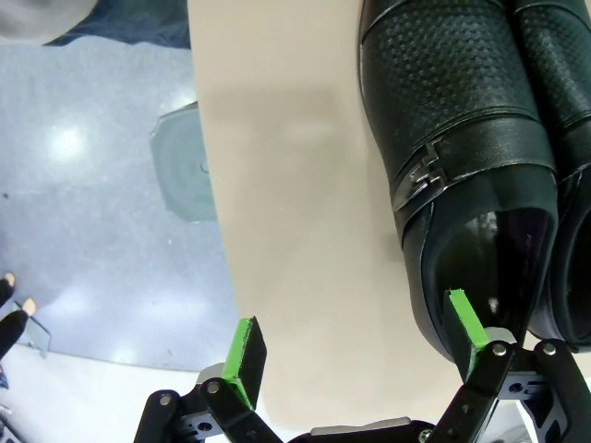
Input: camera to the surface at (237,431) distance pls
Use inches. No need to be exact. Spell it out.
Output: three inches
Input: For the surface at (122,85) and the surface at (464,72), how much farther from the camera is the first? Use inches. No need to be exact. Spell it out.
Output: thirty-seven inches
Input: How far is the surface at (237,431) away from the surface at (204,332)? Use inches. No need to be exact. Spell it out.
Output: sixty inches
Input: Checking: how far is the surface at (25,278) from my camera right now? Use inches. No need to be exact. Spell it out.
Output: fifty-eight inches
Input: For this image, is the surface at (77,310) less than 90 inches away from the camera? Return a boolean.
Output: true
